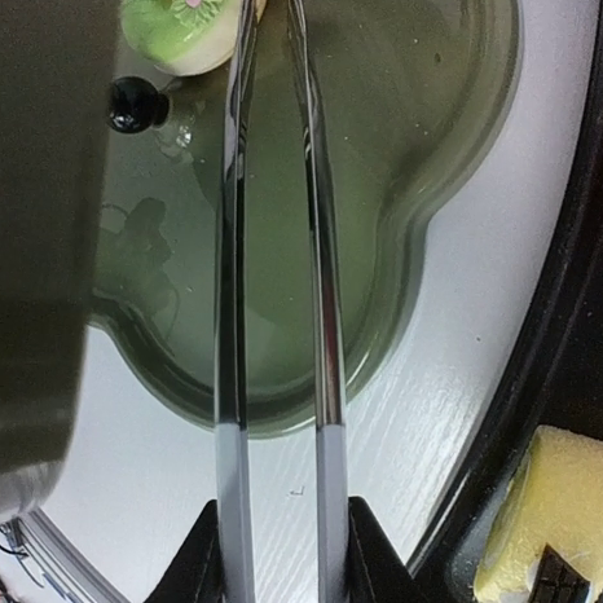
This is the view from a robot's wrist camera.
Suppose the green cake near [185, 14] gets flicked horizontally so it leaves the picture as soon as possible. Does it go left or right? left
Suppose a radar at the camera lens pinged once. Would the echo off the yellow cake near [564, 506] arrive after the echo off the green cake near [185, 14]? no
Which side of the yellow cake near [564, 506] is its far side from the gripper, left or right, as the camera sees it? right
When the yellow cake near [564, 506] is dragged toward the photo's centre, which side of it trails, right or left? right
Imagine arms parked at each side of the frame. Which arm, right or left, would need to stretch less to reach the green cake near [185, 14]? left
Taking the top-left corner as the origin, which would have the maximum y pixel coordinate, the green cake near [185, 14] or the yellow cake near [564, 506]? the yellow cake
